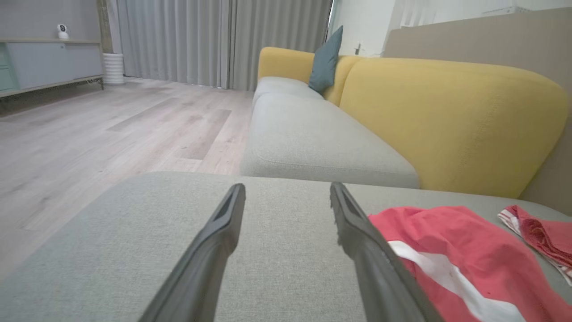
What's the depth of the surface at (281,43) in this frame?

331 cm from the camera.

Is the surface at (97,78) less than 520 cm out from the lens?

Yes

Given 600 cm, is the surface at (157,82) nearer the camera than that?

Yes

Compute the depth of the surface at (391,151) in camera coordinates.

Somewhere near 80 cm.

Camera distance of the surface at (162,132)?

155 cm.

What's the straight distance from the surface at (157,82) over to the surface at (97,78)?

approx 104 cm

